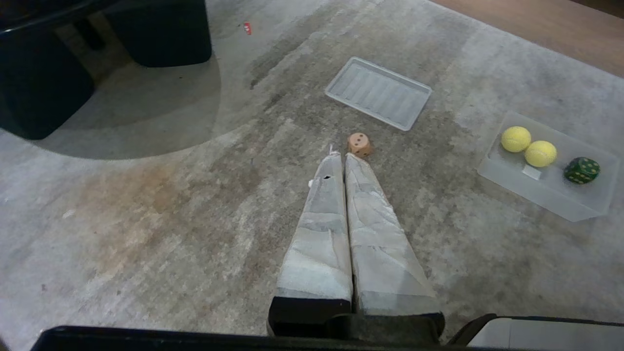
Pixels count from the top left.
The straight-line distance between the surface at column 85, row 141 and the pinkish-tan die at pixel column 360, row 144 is 75.5 centimetres.
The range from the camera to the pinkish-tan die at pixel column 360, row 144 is 79.5 centimetres.
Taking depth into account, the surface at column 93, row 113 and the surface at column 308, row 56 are 67.1 centimetres apart.
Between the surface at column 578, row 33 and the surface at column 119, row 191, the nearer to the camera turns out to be the surface at column 119, row 191.
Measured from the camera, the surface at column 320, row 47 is 104.1 centimetres away.
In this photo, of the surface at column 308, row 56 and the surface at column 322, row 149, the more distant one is the surface at column 308, row 56.
